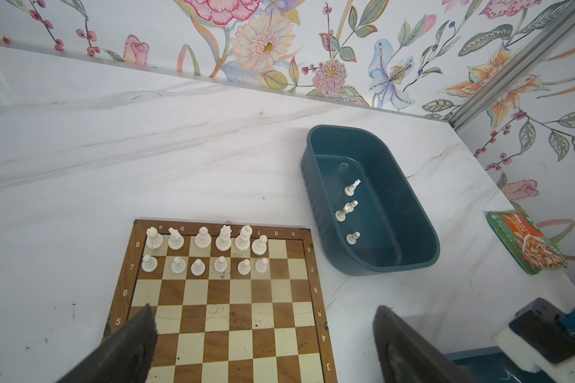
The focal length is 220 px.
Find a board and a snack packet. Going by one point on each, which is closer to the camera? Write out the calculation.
Board: pixel (245, 338), depth ≈ 24.2 cm
Snack packet: pixel (519, 241), depth ≈ 44.6 cm
Compare the depths: 24.2 < 44.6
Answer: board
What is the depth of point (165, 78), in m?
0.462
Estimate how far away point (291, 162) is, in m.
0.425
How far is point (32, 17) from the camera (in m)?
0.410
